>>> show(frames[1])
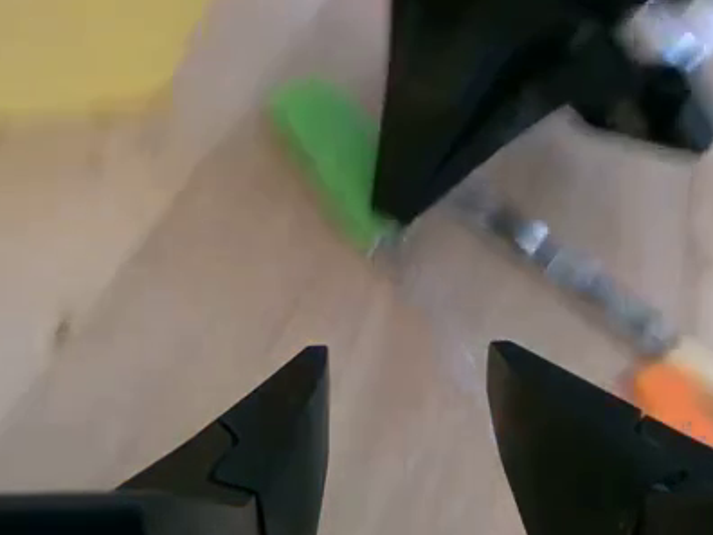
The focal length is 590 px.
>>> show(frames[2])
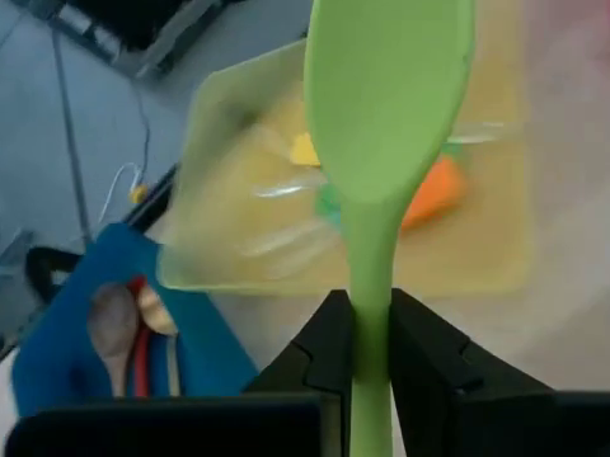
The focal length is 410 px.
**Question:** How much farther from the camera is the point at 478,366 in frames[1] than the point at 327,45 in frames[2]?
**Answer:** 97 mm.

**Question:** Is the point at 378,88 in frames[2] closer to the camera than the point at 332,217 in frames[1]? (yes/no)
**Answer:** Yes.

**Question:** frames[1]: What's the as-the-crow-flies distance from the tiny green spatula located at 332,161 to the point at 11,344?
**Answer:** 111 mm.

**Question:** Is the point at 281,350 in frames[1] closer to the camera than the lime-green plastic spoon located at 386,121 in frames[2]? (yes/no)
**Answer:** No.

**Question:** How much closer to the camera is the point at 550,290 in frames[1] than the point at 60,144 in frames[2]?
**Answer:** 2488 mm.

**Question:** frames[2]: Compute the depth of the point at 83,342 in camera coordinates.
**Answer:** 422 mm.

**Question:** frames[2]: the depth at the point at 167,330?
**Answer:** 356 mm.

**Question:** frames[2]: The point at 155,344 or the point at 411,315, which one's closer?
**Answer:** The point at 411,315.

